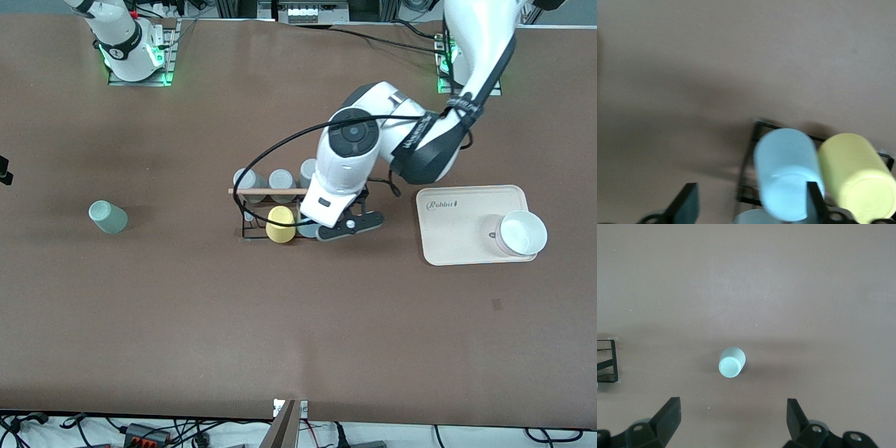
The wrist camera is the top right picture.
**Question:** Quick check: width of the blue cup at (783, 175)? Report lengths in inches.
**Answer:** That'd be about 2.4 in.

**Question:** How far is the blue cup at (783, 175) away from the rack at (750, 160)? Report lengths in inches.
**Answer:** ~6.6 in

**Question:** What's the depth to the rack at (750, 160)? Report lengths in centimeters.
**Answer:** Estimated at 37.8 cm.

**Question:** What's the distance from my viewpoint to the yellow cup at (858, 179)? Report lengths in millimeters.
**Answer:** Roughly 220 mm.

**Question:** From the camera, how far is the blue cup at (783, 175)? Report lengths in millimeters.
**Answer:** I'd say 218 mm.

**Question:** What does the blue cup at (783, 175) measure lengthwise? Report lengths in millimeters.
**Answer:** Around 100 mm long.

